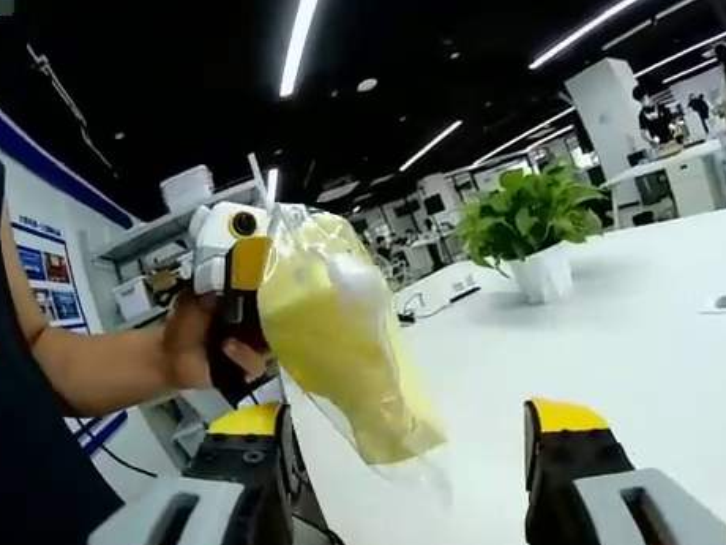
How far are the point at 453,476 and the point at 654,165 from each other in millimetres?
3295

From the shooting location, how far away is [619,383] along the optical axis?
1.030ft

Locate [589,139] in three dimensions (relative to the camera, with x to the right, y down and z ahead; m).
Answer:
(3.705, -2.215, 4.257)

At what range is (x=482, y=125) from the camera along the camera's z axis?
5.09 m

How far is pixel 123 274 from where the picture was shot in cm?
249.5

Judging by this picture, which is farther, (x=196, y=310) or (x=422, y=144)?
(x=422, y=144)

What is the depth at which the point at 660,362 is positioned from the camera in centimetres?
28.9

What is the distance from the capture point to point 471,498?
0.925 ft

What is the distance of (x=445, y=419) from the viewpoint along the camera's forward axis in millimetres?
463

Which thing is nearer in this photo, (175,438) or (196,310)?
(196,310)

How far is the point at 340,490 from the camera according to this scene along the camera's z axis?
1.288 ft

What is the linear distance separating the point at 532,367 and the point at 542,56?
14.877 ft

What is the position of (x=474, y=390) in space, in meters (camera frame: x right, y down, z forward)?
(0.179, 0.199, 0.503)

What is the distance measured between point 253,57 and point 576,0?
340.1 cm

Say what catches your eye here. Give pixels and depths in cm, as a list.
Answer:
- white pillar (602, 108): 379.1 cm
- white pot (543, 277): 67.3 cm

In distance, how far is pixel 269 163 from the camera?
4.20m

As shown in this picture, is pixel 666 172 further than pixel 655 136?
No

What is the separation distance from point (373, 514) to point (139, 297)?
2225mm
